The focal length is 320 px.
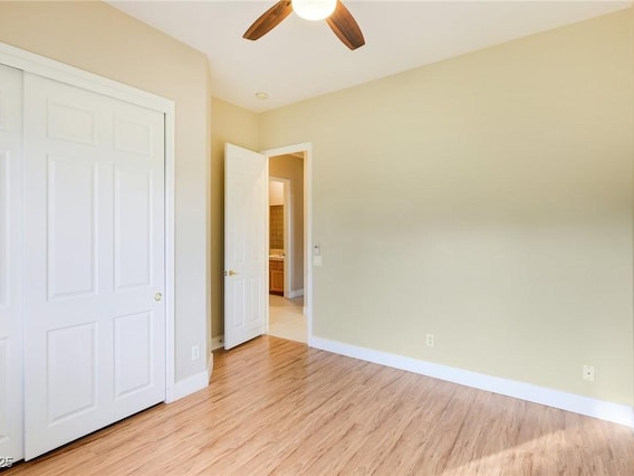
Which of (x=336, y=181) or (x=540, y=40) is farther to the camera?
(x=336, y=181)

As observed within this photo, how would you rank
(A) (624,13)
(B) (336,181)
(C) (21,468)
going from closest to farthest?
(C) (21,468), (A) (624,13), (B) (336,181)

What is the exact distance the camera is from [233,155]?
3683 mm

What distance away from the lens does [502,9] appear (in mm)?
2279

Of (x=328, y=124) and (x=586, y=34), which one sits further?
(x=328, y=124)

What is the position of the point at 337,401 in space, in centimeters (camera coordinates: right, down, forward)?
(16, 131, 258)

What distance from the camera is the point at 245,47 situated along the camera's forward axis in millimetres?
2699

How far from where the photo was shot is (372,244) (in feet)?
11.1

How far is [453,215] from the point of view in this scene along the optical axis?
2923 mm

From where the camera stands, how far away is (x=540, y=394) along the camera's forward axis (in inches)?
101

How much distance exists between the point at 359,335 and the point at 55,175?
295 centimetres

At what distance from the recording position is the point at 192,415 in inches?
92.5

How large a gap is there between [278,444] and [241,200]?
8.44ft

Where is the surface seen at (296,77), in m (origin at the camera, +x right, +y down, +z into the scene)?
(-0.22, -1.63, 3.25)

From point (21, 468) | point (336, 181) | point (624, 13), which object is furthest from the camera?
point (336, 181)

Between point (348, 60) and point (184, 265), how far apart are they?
233 centimetres

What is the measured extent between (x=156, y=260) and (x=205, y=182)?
807 millimetres

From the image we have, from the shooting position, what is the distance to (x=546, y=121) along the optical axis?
8.31ft

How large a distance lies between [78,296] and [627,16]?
13.6 feet

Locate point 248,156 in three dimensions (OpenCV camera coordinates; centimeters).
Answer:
(-84, -99, 389)

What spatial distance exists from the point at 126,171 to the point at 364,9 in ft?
6.63

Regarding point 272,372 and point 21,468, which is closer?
point 21,468

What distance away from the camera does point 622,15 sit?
7.53 ft
